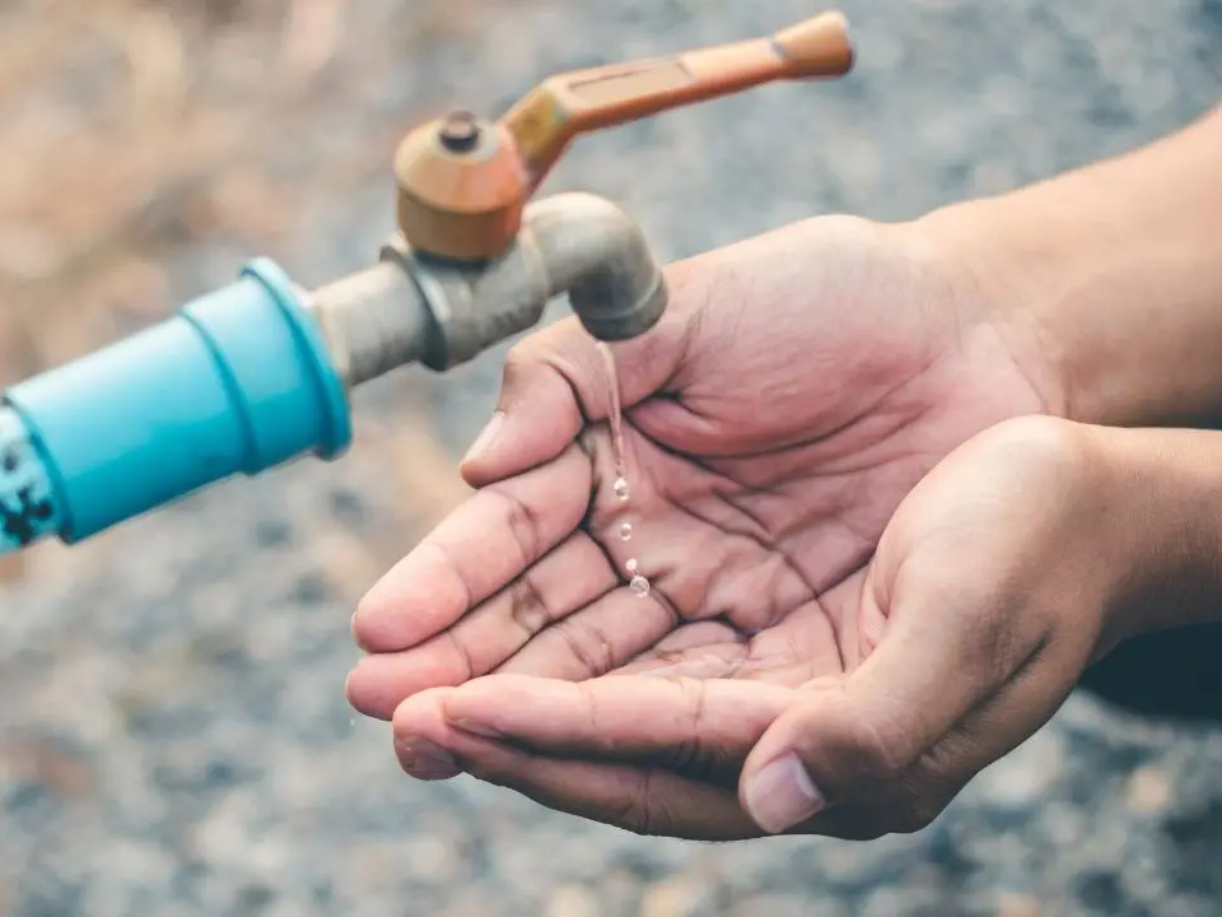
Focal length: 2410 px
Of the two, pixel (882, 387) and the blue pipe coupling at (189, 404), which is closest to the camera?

The blue pipe coupling at (189, 404).

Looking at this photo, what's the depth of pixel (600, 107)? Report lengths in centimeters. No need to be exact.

38 cm.

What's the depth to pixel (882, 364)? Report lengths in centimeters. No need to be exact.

47 cm.

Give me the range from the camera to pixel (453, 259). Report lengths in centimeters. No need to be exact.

38 cm.

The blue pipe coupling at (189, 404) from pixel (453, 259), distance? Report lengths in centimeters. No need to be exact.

5 cm.

